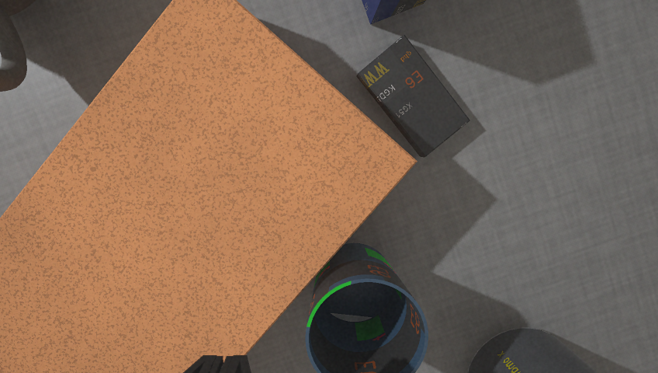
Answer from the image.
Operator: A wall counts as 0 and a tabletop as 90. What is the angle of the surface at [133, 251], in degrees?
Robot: 90 degrees
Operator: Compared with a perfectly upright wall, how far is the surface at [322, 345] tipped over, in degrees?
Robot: 3 degrees
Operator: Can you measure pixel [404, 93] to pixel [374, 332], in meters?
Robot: 0.13m
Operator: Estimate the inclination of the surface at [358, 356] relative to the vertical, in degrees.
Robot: 3 degrees
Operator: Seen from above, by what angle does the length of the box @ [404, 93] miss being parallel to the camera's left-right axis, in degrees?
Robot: 51 degrees
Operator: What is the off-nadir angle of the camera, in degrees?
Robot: 7 degrees
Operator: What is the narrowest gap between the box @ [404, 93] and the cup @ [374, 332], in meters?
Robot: 0.06m
